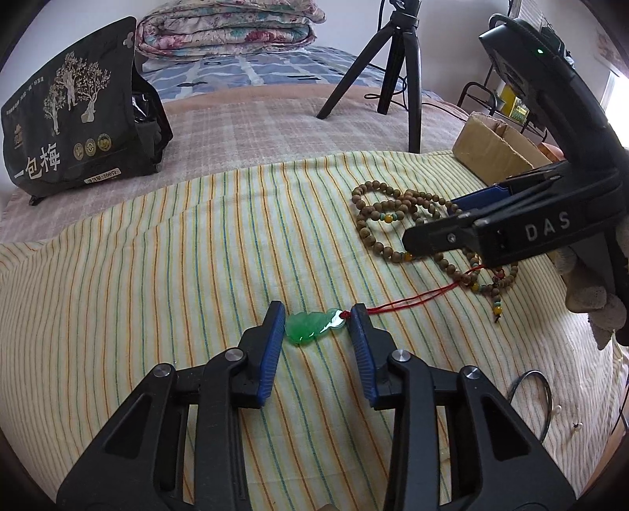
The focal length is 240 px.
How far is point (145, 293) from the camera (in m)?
0.11
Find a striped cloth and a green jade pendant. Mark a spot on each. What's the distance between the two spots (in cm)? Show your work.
Striped cloth: pixel (157, 275), depth ≈ 11.9 cm
Green jade pendant: pixel (313, 326), depth ≈ 11.6 cm
Offset across the image ≈ 9.3 cm
Depth offset = 11.9 - 11.6 = 0.3 cm
Straight-line distance = √(offset across the image² + depth offset²) = √(9.3² + 0.3²) = 9.3 cm
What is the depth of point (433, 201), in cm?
19.1
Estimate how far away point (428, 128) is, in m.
0.32
